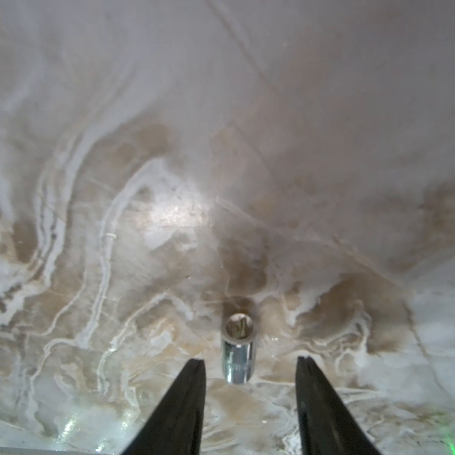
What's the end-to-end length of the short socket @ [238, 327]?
2.9 centimetres
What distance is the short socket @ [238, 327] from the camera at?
9.5 centimetres
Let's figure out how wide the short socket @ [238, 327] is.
1.2 centimetres
